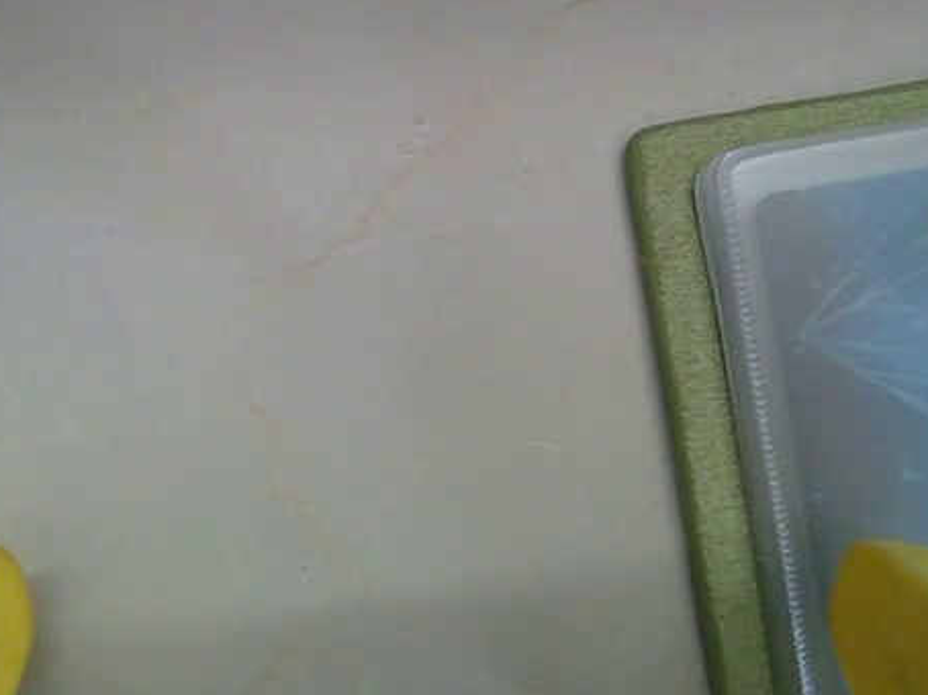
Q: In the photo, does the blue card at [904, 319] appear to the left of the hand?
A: no
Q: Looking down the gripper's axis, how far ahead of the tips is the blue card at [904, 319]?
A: Around 0.019 m forward.
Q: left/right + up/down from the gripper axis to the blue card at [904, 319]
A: You'd move 0.060 m right and 0.025 m up.
